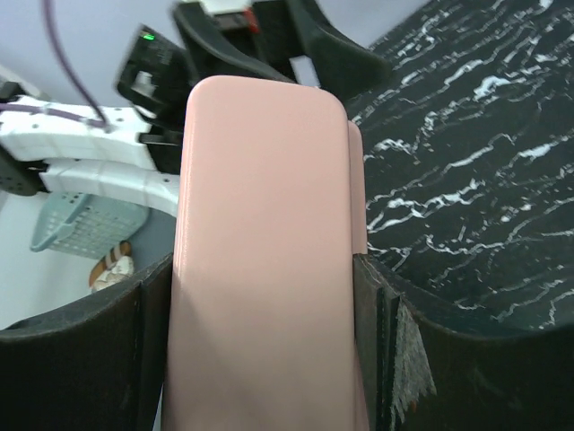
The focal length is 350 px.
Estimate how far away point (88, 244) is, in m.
0.881
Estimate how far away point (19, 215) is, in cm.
219.4
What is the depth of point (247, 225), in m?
0.133
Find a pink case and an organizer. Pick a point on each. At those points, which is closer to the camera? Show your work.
Pink case: at (272, 228), depth ≈ 13.5 cm
Organizer: at (82, 224), depth ≈ 83.0 cm
Compare the depths: 13.5 < 83.0
Closer: pink case
